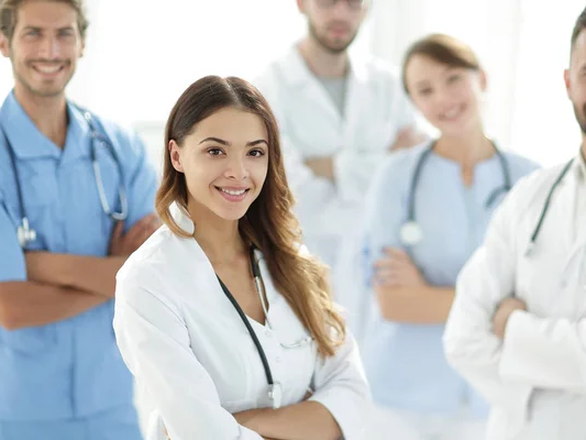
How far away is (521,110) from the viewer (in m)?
4.73

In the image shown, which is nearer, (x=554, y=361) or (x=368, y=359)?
(x=554, y=361)

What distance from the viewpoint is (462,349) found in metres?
2.17

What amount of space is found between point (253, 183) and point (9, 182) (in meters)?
0.75

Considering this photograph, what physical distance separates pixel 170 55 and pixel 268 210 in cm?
332

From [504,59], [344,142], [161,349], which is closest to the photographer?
[161,349]

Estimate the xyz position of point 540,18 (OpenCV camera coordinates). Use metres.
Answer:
(1.23, -1.00, 4.58)

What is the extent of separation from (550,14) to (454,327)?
9.14 feet

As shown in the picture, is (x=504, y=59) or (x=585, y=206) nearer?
(x=585, y=206)

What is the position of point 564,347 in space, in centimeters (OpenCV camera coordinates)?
(57, 27, 193)

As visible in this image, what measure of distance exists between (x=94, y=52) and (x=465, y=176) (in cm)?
258

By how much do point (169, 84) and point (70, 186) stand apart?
2870 millimetres

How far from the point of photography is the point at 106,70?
4.79m

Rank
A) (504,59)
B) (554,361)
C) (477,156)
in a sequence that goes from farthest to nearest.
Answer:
(504,59) > (477,156) > (554,361)

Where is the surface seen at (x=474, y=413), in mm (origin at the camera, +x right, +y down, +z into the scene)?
(548, 583, 2779)

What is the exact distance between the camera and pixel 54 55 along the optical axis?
2.16 m

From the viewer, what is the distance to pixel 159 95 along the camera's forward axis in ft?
16.5

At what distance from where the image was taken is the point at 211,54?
5.05 meters

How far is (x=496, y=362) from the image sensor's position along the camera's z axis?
2.11m

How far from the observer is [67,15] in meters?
2.18

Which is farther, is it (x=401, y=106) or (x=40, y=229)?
(x=401, y=106)

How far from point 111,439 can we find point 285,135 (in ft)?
4.77

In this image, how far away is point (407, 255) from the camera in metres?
2.73
